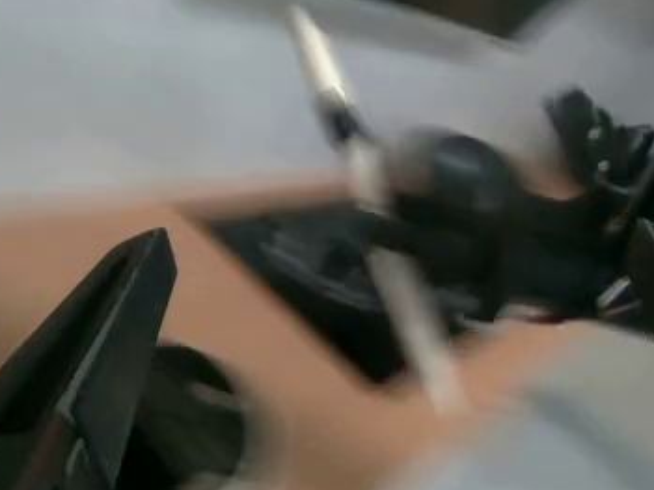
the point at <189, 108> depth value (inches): 38.4
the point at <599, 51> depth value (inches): 63.8
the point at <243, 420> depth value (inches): 15.6
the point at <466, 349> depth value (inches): 38.9
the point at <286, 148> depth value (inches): 46.5
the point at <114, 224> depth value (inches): 33.7
